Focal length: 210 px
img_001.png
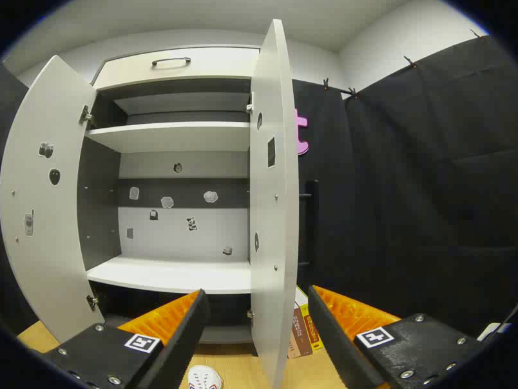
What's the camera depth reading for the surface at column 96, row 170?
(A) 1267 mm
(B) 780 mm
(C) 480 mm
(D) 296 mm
(C)
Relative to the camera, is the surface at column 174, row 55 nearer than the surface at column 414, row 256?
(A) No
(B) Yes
(B)
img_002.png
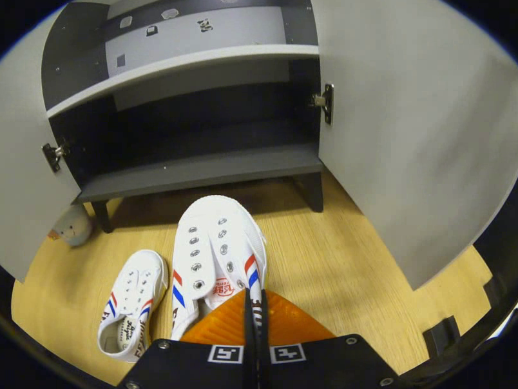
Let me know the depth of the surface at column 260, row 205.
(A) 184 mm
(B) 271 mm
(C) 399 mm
(C)
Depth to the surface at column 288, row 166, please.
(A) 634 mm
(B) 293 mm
(B)
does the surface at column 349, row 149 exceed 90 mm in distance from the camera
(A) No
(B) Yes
(B)
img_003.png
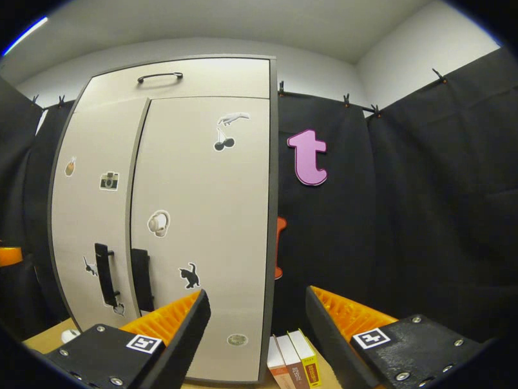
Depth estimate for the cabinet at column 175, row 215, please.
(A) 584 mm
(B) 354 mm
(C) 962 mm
(B)
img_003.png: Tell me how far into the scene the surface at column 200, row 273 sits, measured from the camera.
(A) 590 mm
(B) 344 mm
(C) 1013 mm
(B)
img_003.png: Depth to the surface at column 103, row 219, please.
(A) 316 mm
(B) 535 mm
(A)
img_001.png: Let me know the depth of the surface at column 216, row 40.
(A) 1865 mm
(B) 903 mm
(B)
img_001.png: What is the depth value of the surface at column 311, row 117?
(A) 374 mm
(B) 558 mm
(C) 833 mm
(C)
